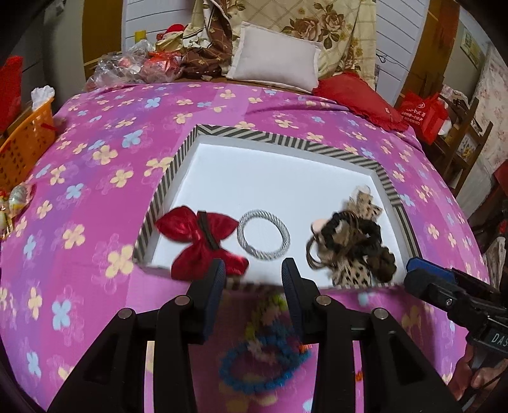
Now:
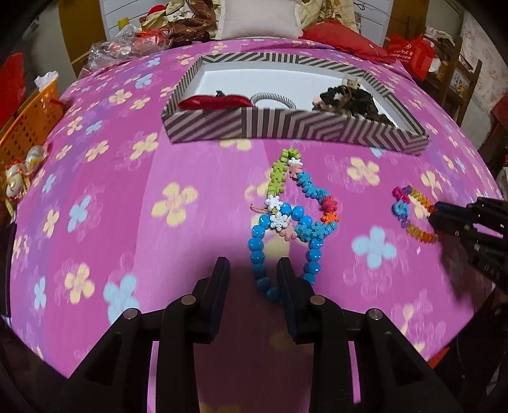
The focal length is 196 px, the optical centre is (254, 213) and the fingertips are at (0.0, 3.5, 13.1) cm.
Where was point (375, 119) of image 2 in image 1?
[373, 265]
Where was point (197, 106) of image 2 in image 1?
[175, 237]
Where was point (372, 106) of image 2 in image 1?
[377, 242]
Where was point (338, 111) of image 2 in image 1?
[335, 262]
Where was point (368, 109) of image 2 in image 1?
[372, 248]
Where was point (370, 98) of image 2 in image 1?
[378, 232]
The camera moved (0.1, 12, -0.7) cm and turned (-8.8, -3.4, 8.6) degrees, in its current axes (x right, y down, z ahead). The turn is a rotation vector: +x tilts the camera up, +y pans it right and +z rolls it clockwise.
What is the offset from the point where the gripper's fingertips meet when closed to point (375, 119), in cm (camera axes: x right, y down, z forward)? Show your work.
In image 1: (373, 265)
Lens distortion: too large to triangulate
Depth by eye ≈ 18.0 cm
Right of the camera ≈ 14.3 cm
Down from the camera ≈ -11.1 cm
From the fingertips = (right, down, depth) - fingertips = (14.3, -11.1, 18.0) - (0.0, 3.5, 13.1) = (14.3, -14.6, 4.9) cm
Between the fingers? no
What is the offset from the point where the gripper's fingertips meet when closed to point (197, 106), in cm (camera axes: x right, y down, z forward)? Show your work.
In image 1: (175, 237)
Lens distortion: too large to triangulate
Depth by eye ≈ 18.4 cm
Right of the camera ≈ -6.2 cm
Down from the camera ≈ -11.7 cm
From the fingertips = (right, down, depth) - fingertips = (-6.2, -11.7, 18.4) - (0.0, 3.5, 13.1) = (-6.2, -15.2, 5.3) cm
Between the fingers? no
